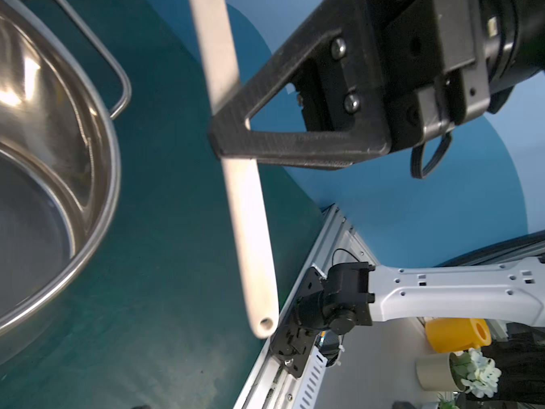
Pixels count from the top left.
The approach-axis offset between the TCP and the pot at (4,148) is twenty-four centimetres.
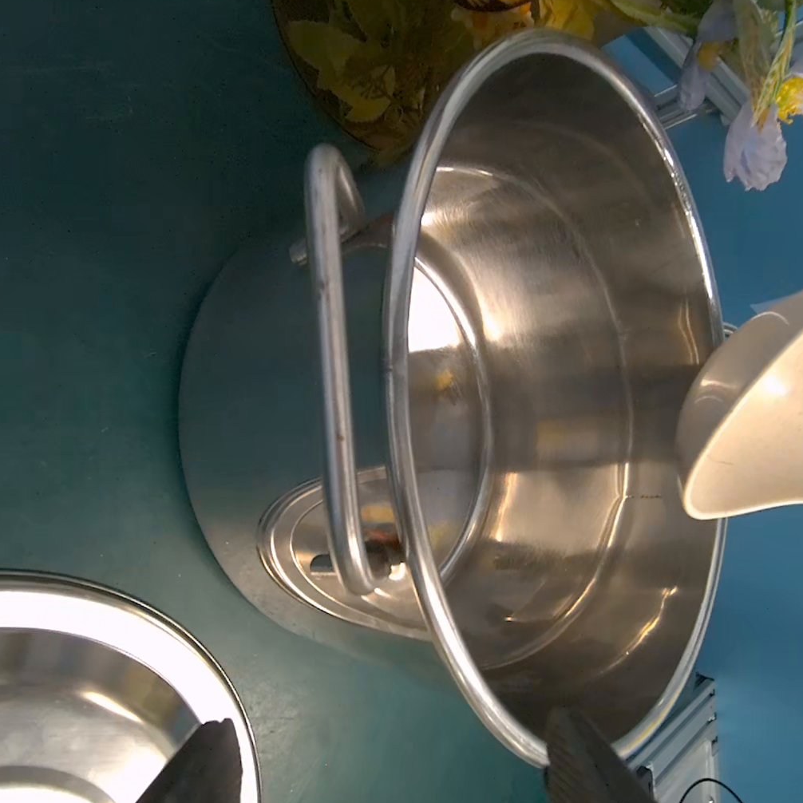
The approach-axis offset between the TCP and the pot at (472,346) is thirty-one centimetres.
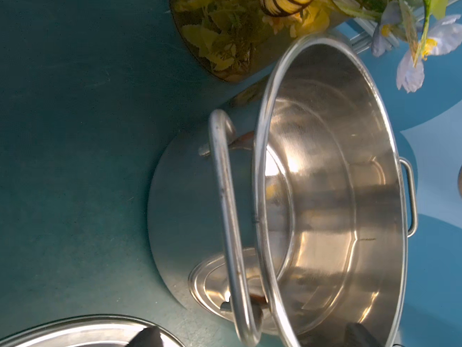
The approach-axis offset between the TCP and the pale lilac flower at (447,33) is nineteen centimetres.
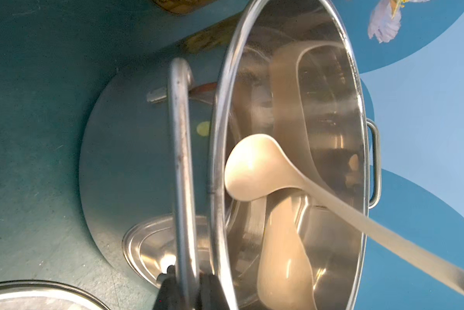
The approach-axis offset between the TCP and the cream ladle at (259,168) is eighteen centimetres.
